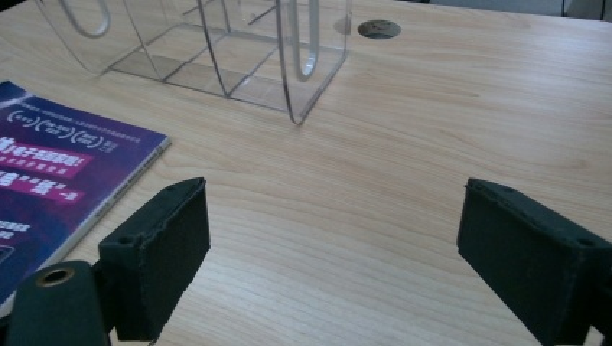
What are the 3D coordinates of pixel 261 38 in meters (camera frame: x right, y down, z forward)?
(-0.050, -0.158, 0.364)

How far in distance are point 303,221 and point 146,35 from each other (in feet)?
1.096

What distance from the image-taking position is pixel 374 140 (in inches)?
9.67

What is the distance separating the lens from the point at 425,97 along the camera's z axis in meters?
0.277

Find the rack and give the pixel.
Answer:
(210, 49)

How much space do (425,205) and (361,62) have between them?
0.177 metres

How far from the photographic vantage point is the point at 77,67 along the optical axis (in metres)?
0.346

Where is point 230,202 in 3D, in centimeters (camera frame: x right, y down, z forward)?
(-5.1, 2.0, 21.5)

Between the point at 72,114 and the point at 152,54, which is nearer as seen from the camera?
the point at 72,114

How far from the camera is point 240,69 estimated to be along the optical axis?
1.055 ft

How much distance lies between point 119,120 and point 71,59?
153 millimetres

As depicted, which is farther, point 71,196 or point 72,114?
point 72,114

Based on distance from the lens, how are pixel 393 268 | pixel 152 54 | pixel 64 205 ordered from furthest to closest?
pixel 152 54
pixel 64 205
pixel 393 268

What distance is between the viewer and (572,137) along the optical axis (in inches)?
9.32

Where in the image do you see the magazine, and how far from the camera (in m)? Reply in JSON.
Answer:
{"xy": [58, 166], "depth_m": 0.234}

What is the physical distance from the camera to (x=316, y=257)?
0.611 feet

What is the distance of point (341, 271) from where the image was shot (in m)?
0.179

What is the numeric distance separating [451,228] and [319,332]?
101mm

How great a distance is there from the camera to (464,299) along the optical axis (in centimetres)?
16.7
